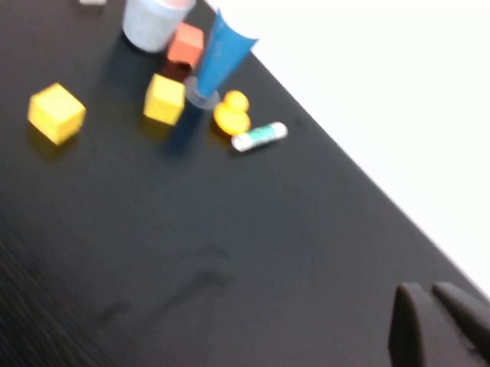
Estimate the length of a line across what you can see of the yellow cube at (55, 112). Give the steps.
Real size ≈ 5.0 cm
Edge pixels: (39, 131), (71, 95)
Apparent size = sqrt((71 - 39)^2 + (131 - 95)^2) = 48 px
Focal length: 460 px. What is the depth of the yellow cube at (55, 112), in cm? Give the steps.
Depth = focal length * real size / apparent size = 460 * 5.0 / 48 = 47.9 cm
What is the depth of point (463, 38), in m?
0.574
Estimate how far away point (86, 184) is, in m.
0.484
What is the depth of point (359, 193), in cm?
70.0
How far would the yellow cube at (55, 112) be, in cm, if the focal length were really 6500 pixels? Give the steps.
Depth = focal length * real size / apparent size = 6500 * 5.0 / 48 = 677.1 cm
